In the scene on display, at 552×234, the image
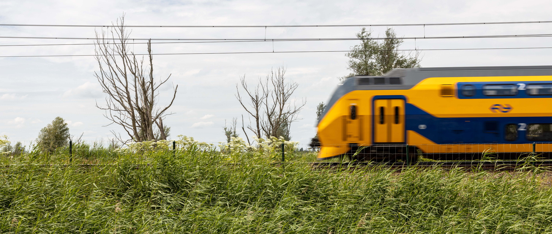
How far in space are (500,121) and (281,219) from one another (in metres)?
8.53

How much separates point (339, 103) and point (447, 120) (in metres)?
3.40

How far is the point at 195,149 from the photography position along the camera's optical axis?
8430 millimetres

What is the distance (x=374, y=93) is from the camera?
11.0 meters

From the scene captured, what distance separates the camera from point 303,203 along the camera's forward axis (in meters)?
6.75

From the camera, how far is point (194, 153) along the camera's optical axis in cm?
821

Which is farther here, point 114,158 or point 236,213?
point 114,158

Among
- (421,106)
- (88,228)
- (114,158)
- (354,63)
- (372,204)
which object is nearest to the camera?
(88,228)

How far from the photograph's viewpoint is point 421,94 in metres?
11.0

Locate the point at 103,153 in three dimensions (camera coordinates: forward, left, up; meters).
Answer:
(9.19, 4.55, -0.95)

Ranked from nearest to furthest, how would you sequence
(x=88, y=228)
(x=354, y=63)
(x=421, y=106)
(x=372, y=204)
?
(x=88, y=228) → (x=372, y=204) → (x=421, y=106) → (x=354, y=63)

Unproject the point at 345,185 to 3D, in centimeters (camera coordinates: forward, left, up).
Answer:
(730, -145, -144)

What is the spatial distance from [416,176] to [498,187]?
70.5 inches

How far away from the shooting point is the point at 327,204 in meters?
6.91

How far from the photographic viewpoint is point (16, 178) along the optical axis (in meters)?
6.88

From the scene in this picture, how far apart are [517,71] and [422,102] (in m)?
3.38

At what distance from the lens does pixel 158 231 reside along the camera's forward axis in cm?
556

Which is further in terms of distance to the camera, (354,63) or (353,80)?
(354,63)

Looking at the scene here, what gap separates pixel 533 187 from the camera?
7711mm

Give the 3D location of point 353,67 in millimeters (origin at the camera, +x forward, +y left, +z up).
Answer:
(27094, -6045, 3869)

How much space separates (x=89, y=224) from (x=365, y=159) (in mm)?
8208

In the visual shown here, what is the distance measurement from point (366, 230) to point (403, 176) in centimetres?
196
